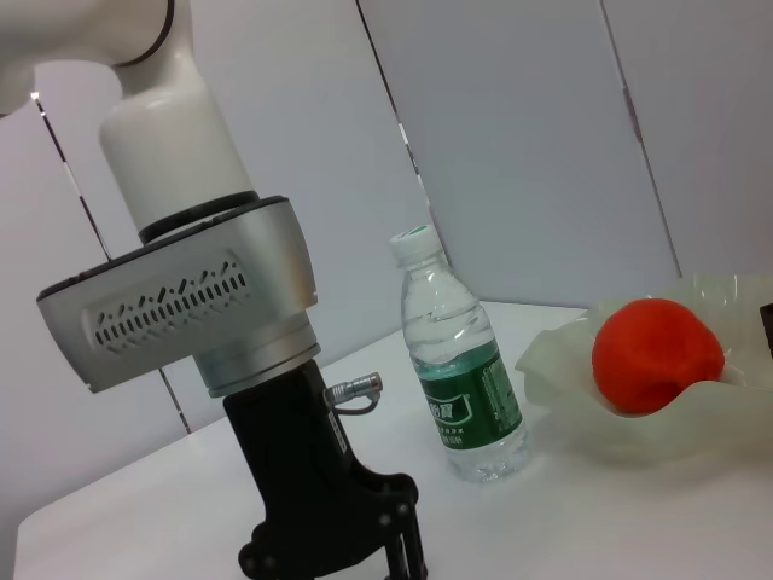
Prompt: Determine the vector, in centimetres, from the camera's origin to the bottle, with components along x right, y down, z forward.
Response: (3.5, 2.3, 47.9)

